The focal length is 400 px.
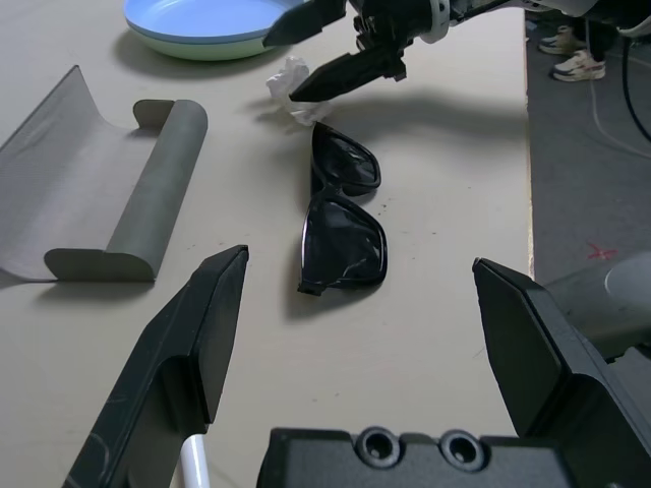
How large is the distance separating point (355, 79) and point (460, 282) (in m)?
0.164

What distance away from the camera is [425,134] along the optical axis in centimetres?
33.5

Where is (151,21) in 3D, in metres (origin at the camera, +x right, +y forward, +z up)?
(-0.192, 0.445, 0.253)

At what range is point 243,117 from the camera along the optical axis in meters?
0.350

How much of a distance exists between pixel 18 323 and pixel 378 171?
0.238m

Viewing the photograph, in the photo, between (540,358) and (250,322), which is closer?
(540,358)

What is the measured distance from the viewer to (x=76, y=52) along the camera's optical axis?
1.404ft

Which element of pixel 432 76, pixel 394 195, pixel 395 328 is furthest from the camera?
pixel 432 76

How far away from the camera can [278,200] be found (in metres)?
0.281

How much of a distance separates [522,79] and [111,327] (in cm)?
41.9

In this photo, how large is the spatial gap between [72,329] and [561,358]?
0.740 feet

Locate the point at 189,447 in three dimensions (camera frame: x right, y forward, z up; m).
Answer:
(-0.057, 0.170, -0.085)

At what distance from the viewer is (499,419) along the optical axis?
0.606ft

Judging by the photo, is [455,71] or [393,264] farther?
[455,71]

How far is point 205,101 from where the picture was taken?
1.204 feet

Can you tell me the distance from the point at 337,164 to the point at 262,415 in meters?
0.167

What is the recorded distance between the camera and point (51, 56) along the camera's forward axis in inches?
16.54

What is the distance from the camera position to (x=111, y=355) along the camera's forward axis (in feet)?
0.666

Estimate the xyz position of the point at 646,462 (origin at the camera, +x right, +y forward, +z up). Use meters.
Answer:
(0.052, 0.064, -0.035)

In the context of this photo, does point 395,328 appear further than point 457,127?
No

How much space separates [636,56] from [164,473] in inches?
109.57

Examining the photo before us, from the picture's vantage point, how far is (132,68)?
0.405 m

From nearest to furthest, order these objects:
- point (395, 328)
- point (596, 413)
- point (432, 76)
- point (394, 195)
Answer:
point (596, 413) < point (395, 328) < point (394, 195) < point (432, 76)
